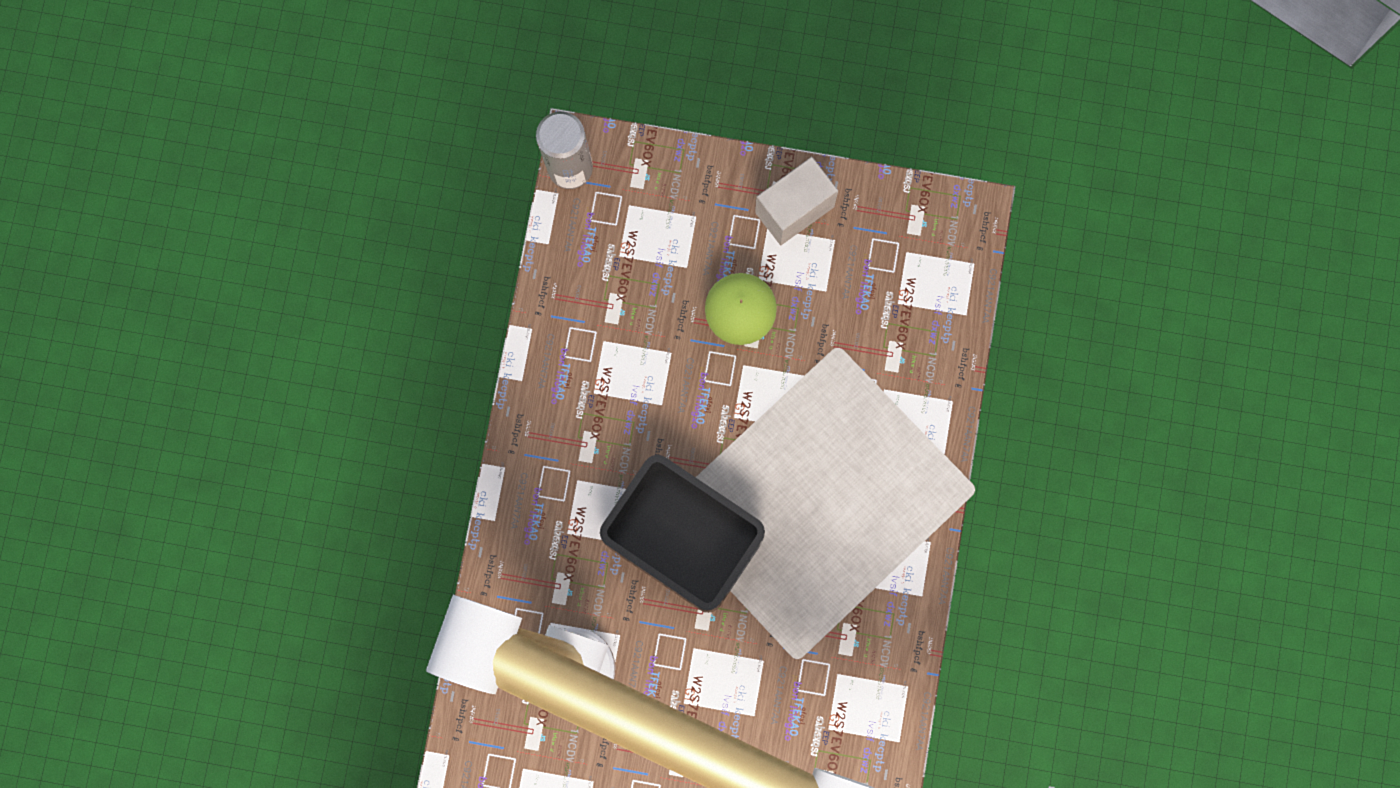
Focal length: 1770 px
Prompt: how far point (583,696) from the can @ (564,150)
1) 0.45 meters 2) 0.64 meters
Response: 2

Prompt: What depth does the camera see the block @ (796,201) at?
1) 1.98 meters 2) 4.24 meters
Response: 1

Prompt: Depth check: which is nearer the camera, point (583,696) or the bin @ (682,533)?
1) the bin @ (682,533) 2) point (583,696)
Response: 2

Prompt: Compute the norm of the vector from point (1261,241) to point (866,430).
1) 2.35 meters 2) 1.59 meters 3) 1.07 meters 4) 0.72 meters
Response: 3

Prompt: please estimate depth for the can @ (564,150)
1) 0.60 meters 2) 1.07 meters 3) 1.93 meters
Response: 3

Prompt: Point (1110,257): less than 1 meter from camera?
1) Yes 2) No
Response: 2

